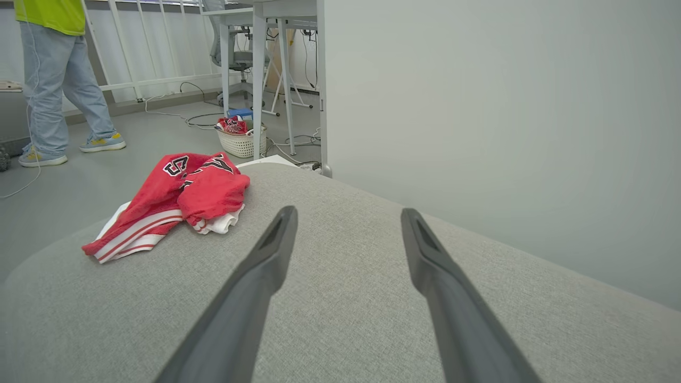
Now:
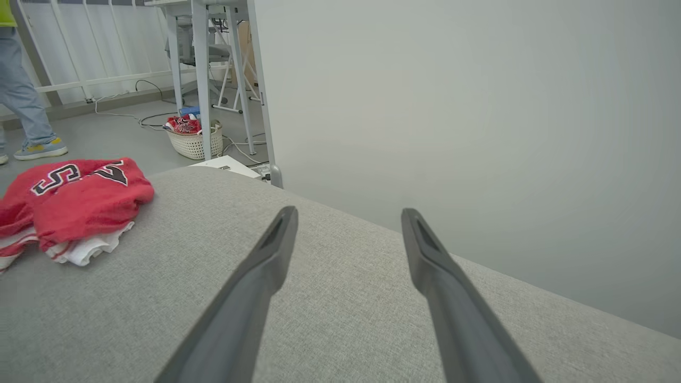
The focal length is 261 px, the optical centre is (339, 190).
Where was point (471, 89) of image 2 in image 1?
[524, 104]
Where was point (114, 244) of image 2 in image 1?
[236, 220]
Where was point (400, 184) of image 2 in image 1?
[450, 185]
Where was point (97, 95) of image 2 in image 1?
[146, 95]
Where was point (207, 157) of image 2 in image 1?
[256, 156]
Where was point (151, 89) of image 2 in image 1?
[195, 90]
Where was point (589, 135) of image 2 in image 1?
[629, 147]
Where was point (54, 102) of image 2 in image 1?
[108, 101]
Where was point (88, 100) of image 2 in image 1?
[139, 99]
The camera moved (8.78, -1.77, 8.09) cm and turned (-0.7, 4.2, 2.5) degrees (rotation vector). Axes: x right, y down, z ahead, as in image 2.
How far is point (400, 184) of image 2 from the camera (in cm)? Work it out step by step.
Same point in image 1: (450, 185)
Lens distortion: small
With the camera's turn undone = (450, 185) rotated by (0.7, -4.2, -2.5) degrees = (428, 178)
Disparity in x = 428 − 400 = 28 px
Pixels from centre = 428 − 339 = 89 px
Depth = (focal length × move right − pixels from centre × move ahead) ÷ disparity = (261 × 8.78 − 89 × 8.09) ÷ 28 = (2291.58 − 720.01) ÷ 28 = 1571.57 ÷ 28 = 56.1 cm
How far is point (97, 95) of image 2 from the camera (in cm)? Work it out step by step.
Same point in image 1: (146, 95)
Lens distortion: too large to triangulate
Depth ≈ 236.0 cm
